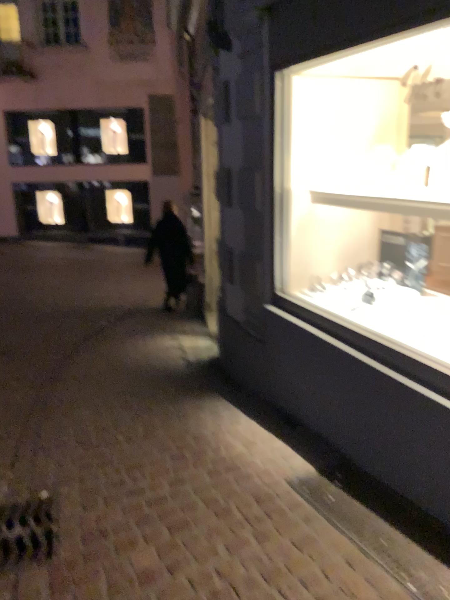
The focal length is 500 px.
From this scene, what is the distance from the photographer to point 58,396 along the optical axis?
3.42m

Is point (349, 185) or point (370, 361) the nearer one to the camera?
point (370, 361)

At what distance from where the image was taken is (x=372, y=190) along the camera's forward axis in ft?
9.58

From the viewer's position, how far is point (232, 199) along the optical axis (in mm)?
3277

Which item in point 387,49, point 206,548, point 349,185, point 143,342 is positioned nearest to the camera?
point 206,548

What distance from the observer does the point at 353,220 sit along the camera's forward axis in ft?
10.8

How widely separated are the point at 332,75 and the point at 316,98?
0.56ft

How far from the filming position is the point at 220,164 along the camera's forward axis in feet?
10.8

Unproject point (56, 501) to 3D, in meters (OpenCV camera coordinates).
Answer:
(-0.75, 0.92, 2.23)

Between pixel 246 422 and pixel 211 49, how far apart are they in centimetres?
252

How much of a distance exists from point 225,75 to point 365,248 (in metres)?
1.44

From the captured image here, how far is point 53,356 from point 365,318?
2860 millimetres

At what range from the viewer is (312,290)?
10.1 feet

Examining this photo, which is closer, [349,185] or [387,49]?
[387,49]

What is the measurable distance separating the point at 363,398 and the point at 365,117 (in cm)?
177

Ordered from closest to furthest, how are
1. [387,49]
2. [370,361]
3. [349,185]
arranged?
[370,361]
[387,49]
[349,185]

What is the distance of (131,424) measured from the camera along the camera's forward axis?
9.63 feet

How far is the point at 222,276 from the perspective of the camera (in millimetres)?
3615

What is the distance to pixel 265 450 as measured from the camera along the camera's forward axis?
2.54m

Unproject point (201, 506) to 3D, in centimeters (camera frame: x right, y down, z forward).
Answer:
(-9, 88, 208)

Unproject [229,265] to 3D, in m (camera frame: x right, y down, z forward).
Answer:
(0.04, -0.20, 3.49)

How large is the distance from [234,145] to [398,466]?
2.07 metres

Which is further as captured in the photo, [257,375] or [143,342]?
[143,342]
